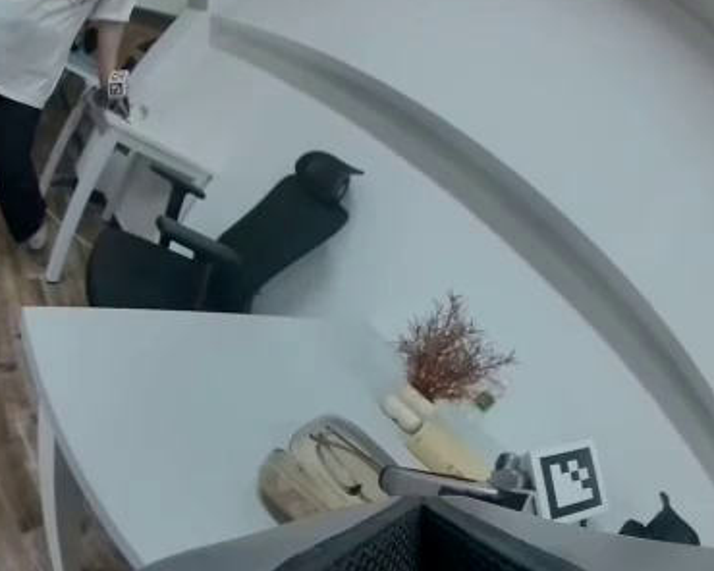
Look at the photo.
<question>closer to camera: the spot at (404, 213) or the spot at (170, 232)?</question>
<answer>The spot at (170, 232) is nearer.</answer>
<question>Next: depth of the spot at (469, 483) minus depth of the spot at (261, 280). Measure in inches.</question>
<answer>Looks like -32.4 inches.</answer>
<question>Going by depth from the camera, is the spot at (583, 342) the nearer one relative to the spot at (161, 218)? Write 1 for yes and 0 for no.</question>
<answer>0</answer>
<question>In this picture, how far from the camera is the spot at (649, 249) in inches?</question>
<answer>Roughly 26.9 inches.</answer>
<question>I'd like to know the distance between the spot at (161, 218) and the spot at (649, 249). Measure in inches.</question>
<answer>They're about 54.2 inches apart.</answer>
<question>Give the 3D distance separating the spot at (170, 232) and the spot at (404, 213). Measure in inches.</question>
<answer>The distance is about 30.6 inches.</answer>
